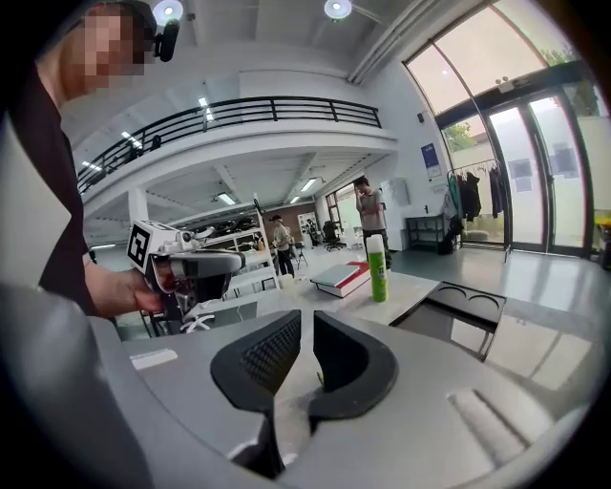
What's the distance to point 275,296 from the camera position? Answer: 69.7 centimetres
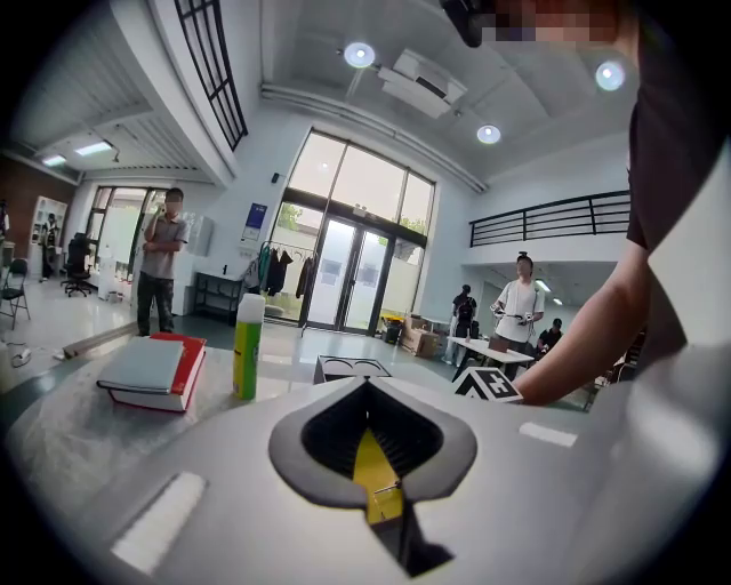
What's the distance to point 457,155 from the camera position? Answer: 372.9 centimetres
